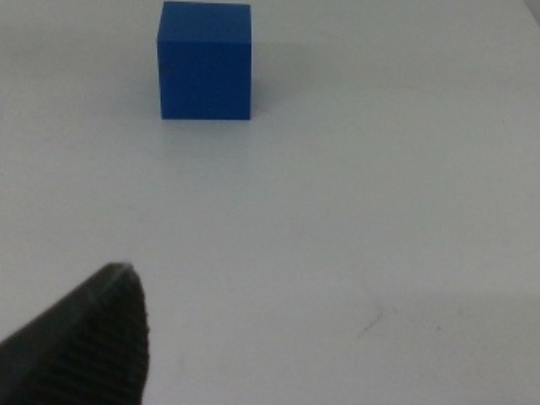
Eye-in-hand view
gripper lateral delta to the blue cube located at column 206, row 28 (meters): left 0.08
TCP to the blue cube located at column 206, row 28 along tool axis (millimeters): 312
